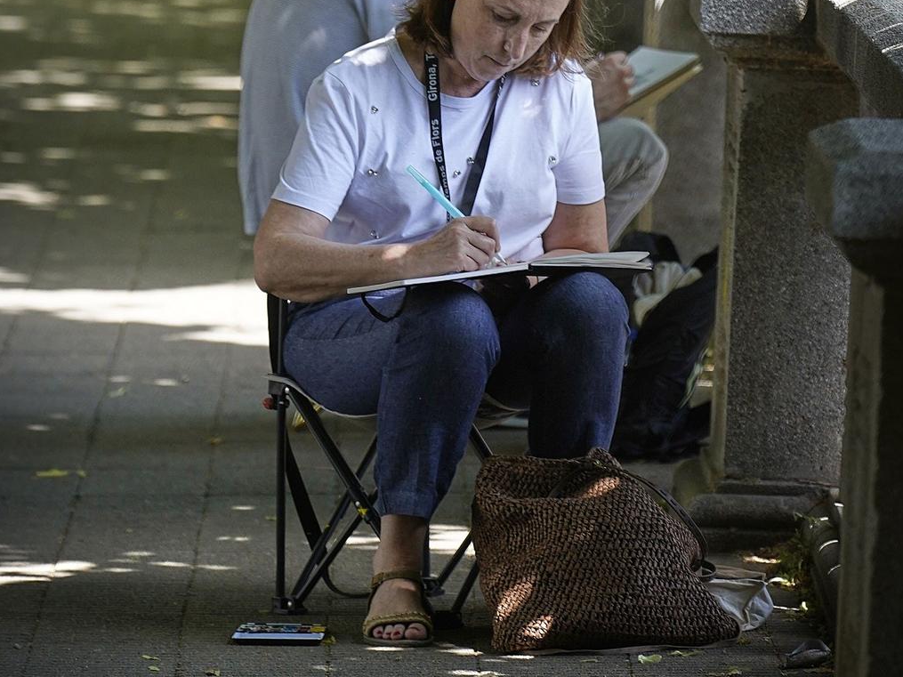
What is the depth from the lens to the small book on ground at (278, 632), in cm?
953.1
